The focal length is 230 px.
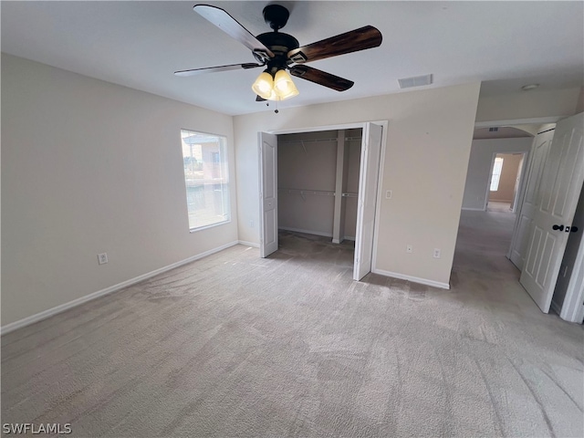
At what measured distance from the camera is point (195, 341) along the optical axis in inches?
80.0

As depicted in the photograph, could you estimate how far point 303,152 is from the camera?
5.20 m

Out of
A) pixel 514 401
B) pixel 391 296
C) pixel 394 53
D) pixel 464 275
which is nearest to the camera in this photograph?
pixel 514 401

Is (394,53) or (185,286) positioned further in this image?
(185,286)

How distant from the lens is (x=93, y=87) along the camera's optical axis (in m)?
2.47

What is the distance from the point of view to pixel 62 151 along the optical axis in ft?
7.60

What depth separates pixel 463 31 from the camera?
1592mm

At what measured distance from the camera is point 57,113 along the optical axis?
2258mm

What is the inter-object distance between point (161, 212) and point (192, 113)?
1.57m

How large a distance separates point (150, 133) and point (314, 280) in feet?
9.52

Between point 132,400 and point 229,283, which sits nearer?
point 132,400

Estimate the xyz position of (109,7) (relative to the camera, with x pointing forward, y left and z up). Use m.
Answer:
(1.40, 1.10, 1.27)

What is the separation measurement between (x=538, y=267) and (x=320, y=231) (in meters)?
3.46

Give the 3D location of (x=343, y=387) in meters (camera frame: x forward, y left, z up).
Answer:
(1.62, -0.36, -1.18)

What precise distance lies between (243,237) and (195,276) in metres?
1.53

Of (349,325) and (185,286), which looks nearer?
(349,325)

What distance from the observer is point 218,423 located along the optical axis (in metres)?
1.39

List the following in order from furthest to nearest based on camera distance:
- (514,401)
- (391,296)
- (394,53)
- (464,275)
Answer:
1. (464,275)
2. (391,296)
3. (394,53)
4. (514,401)

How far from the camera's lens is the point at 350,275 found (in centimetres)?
334

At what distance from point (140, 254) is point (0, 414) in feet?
5.99

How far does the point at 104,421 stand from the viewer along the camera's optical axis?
140 centimetres

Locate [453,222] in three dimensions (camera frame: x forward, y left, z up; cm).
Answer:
(281, -196, -4)

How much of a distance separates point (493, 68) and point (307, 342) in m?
3.01
